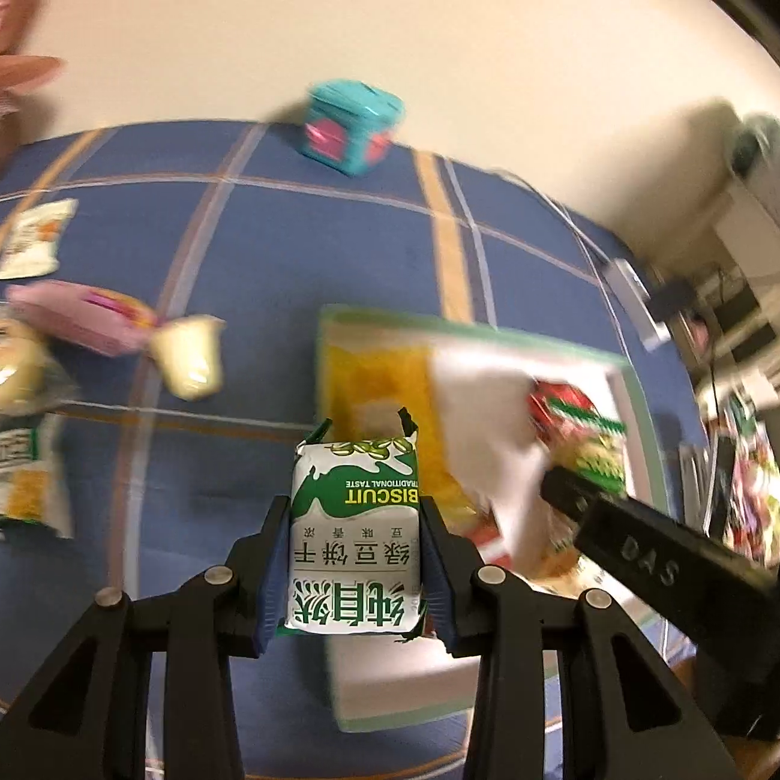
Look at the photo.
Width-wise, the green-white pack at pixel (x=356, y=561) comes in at 0.04 m.
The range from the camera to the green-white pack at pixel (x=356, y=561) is 0.10 m.
